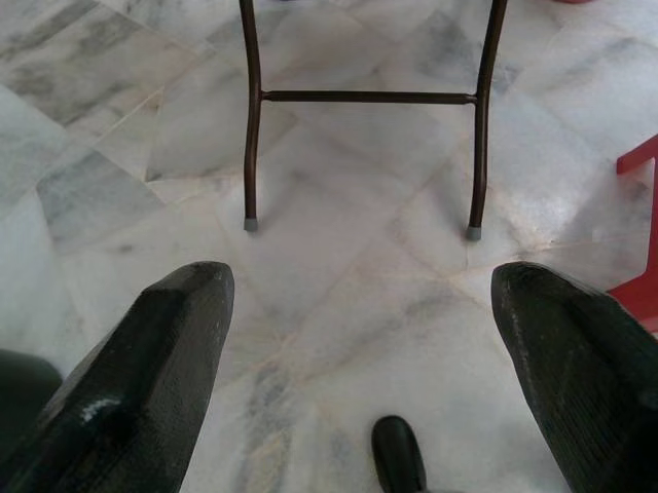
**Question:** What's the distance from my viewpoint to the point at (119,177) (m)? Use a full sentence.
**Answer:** The z-distance from the camera to the point at (119,177) is 0.866 m.

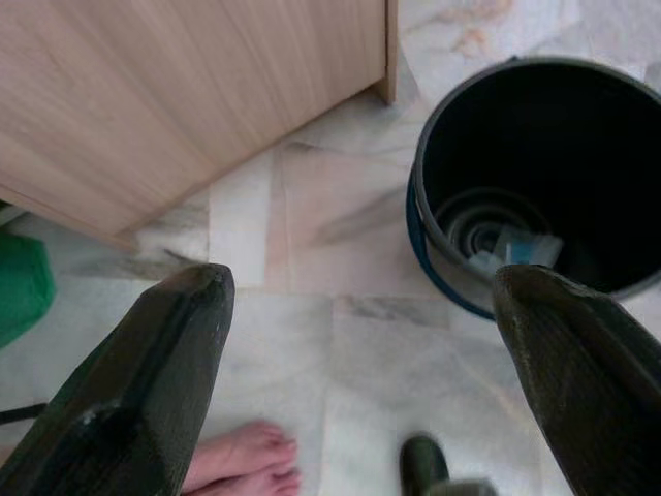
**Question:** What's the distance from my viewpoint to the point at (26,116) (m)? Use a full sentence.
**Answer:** The z-distance from the camera to the point at (26,116) is 0.439 m.

